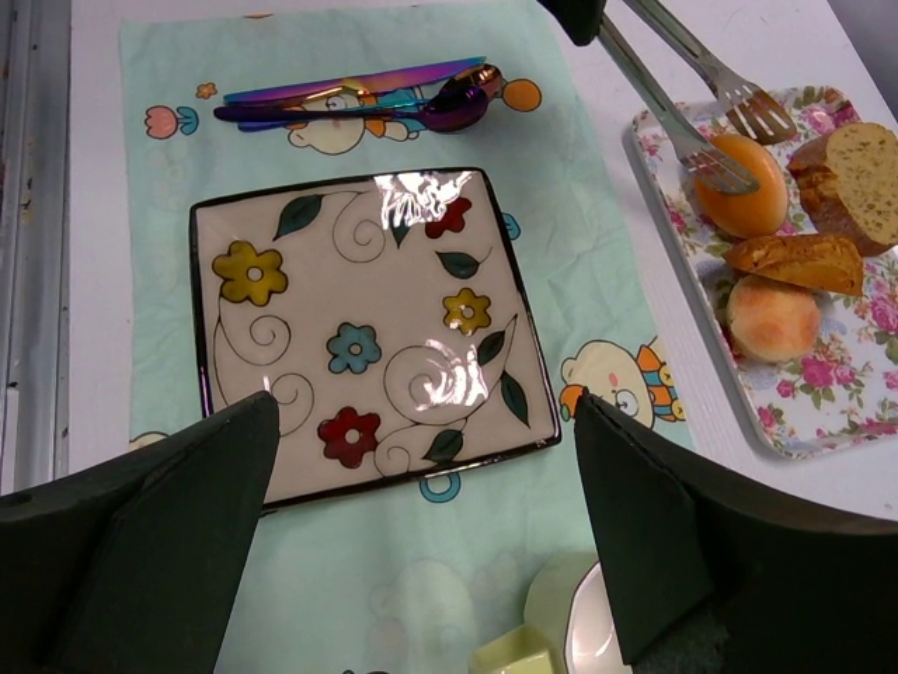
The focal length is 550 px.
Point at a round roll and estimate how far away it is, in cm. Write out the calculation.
Pixel: (772, 316)
Edges: (726, 310), (819, 334)
Size in pixels = √((819 - 726)² + (334 - 310)²) = 96 px
Real size ≈ 6.3 cm
Depth = focal length · real size / size in pixels = 550 · 6.3 / 96 = 36.1 cm
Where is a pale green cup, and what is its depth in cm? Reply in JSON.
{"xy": [590, 618], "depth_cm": 22.9}
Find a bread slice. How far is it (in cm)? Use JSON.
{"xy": [856, 169], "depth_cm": 43.4}
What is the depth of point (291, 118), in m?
0.423
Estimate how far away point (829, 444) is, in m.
0.370
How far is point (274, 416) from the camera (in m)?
0.147
